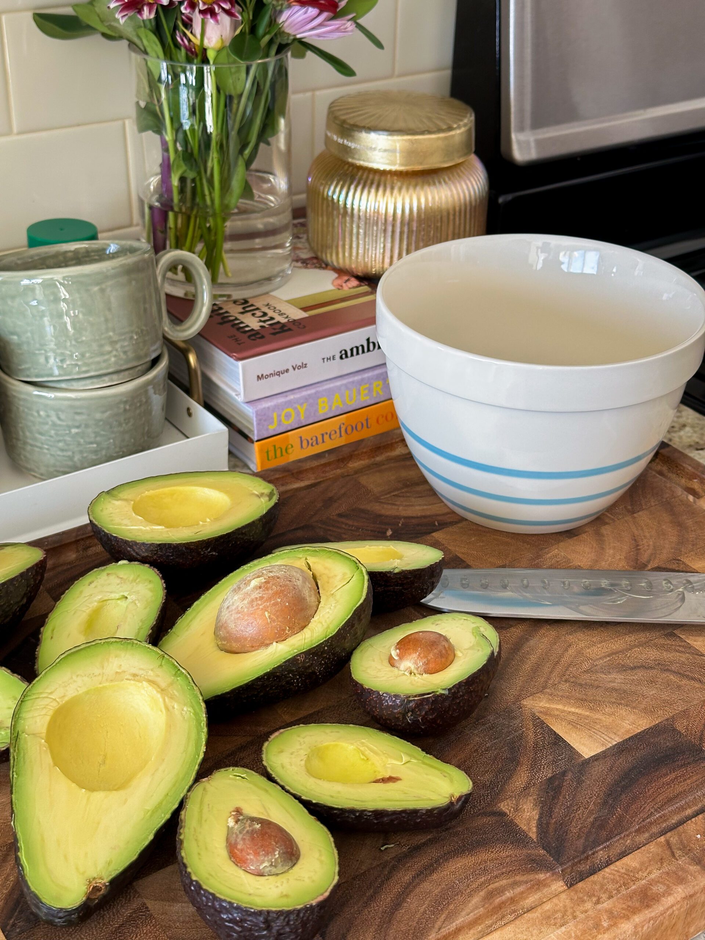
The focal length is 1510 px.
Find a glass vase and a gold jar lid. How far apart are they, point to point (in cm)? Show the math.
Glass vase: pixel (217, 168), depth ≈ 104.6 cm
Gold jar lid: pixel (400, 131), depth ≈ 109.7 cm
Offset across the image ≈ 13.4 cm
Depth offset = 109.7 − 104.6 = 5.1 cm
Total distance = √(offset across the image² + depth offset²) = √(13.4² + 5.1²) = 14.3 cm
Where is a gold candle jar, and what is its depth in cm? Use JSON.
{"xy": [393, 180], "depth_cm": 111.3}
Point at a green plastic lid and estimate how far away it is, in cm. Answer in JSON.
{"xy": [60, 232], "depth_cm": 103.4}
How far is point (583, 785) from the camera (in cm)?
83.7
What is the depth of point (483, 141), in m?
1.219
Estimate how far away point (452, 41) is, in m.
1.263
